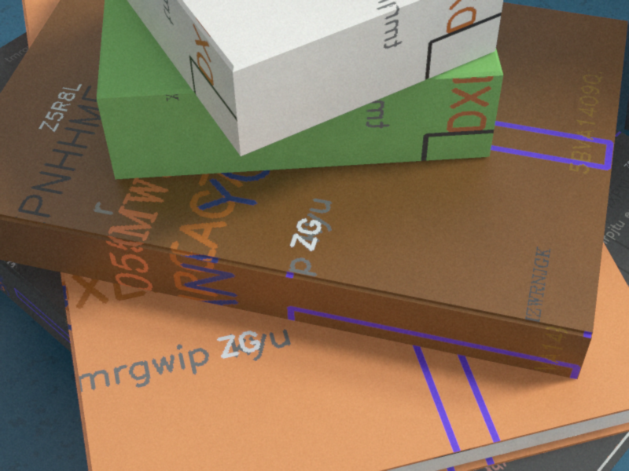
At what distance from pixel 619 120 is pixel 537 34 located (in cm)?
7.1

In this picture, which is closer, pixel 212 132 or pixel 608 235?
pixel 212 132

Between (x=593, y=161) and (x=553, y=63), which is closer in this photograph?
(x=593, y=161)

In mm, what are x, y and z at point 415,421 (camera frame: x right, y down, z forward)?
(25, 47, 265)

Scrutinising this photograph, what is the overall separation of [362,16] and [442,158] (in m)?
0.06

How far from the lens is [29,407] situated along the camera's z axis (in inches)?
12.19

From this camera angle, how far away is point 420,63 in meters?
0.26

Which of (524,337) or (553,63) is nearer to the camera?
(524,337)

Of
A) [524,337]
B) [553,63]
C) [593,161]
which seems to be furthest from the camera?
[553,63]

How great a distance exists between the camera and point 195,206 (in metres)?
0.28

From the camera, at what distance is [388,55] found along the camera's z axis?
0.830ft

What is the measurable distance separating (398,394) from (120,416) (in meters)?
0.07

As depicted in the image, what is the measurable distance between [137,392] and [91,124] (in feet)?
0.27

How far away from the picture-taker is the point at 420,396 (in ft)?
0.89

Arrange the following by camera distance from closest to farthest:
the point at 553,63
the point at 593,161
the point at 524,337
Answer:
the point at 524,337 → the point at 593,161 → the point at 553,63

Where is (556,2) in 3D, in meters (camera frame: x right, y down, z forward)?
(0.096, -0.093, 0.423)

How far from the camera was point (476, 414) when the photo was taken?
10.48 inches

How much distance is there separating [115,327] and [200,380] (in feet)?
0.10

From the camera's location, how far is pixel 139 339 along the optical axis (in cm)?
28.2

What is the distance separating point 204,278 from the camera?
0.28 metres

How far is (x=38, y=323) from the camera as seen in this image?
1.077 feet

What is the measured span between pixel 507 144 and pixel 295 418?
0.10m

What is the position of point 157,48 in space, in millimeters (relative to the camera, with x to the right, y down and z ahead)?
(-41, -49, 277)
